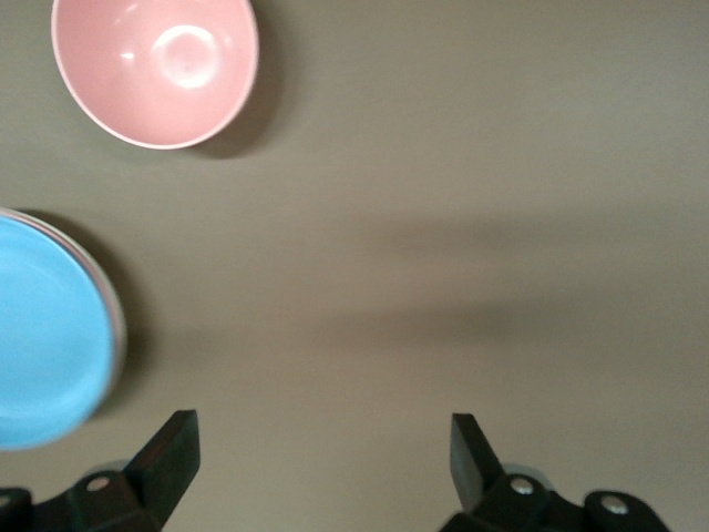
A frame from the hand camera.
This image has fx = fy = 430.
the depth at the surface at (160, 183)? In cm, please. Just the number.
35.8
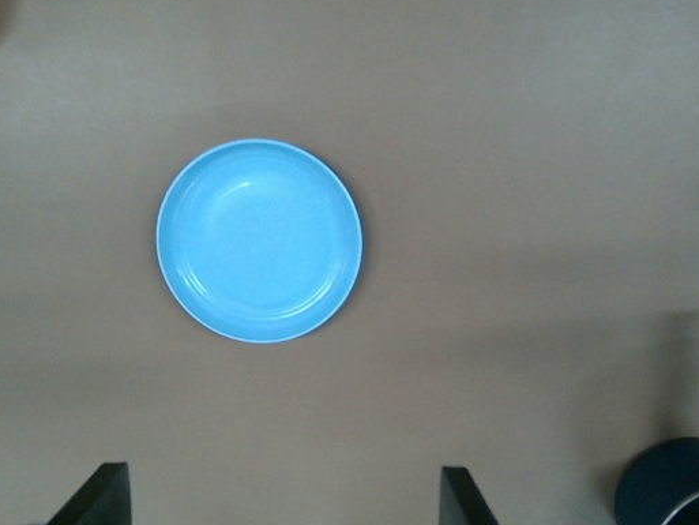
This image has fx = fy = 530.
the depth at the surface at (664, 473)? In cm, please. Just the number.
55.4
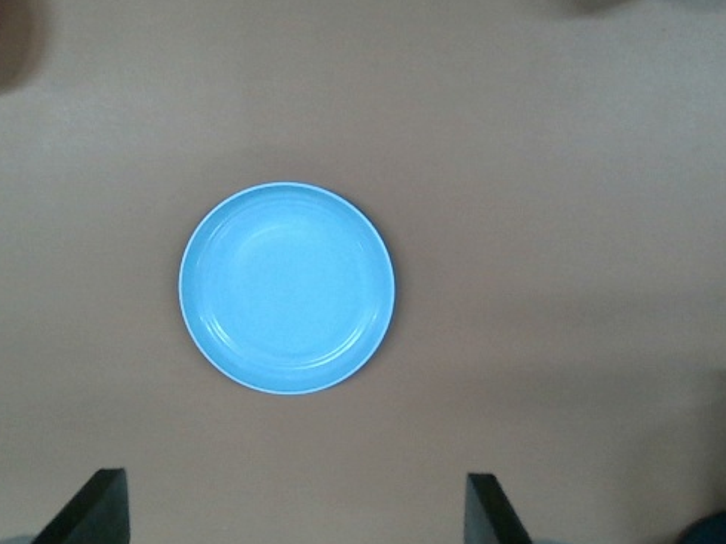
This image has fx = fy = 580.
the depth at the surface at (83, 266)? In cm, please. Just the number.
54.6
